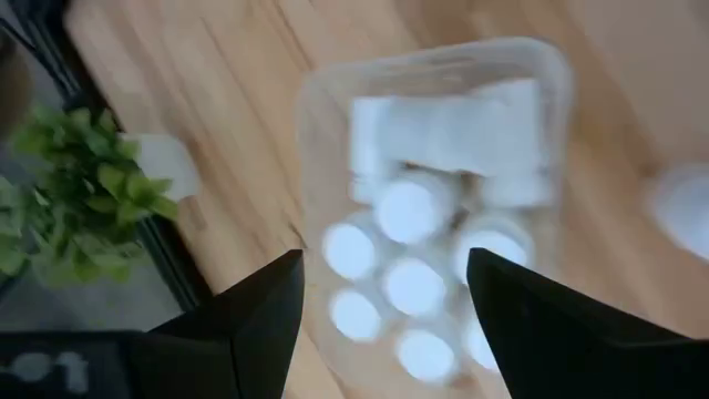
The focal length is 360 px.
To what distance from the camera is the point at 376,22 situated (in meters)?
0.25

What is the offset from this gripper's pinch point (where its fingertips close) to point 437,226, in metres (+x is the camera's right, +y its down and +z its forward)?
(0.032, -0.007, 0.079)

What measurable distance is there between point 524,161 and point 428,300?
93 mm

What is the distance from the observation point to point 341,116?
28.1 centimetres

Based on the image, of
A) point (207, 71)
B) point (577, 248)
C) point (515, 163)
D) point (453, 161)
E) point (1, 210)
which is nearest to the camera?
point (453, 161)

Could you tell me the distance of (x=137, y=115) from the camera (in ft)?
1.27

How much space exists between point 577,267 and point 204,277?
1.173 feet

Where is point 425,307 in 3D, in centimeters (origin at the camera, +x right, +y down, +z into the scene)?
(3.9, 5.8, 20.1)

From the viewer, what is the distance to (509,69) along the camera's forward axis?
22.3 cm

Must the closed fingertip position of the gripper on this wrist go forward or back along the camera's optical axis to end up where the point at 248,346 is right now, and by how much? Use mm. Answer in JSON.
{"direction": "back", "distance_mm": 44}

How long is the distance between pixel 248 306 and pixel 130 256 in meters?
0.27

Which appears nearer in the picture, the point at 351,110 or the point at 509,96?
the point at 509,96

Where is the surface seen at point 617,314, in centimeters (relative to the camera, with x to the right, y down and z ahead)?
(4.7, 2.0, 6.5)

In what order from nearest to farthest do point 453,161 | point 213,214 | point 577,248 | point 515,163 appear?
point 453,161, point 515,163, point 577,248, point 213,214

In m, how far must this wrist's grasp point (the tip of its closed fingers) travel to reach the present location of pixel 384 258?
0.10

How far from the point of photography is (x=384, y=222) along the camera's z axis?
201 millimetres

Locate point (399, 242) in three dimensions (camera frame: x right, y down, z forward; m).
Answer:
(0.024, 0.022, 0.207)

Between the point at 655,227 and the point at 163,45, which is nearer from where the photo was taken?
the point at 655,227

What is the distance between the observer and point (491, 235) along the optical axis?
17.8cm

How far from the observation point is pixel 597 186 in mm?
216

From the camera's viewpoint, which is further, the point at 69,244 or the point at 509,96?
the point at 69,244

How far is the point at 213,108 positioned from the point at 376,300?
9.50 inches

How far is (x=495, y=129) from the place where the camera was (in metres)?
0.17

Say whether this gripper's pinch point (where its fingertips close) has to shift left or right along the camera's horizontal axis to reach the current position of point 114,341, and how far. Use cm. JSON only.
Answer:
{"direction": "left", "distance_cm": 3.4}

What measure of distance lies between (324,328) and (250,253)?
0.339 ft

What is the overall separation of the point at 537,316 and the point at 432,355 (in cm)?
15.2

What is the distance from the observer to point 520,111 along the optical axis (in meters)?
0.19
